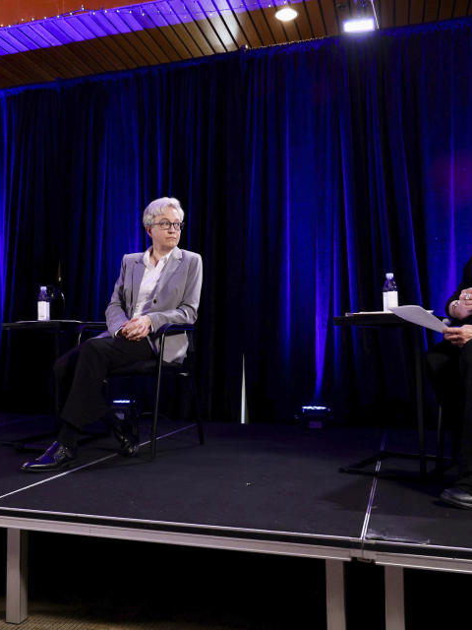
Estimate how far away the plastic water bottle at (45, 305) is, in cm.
303.7
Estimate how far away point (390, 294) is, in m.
2.277
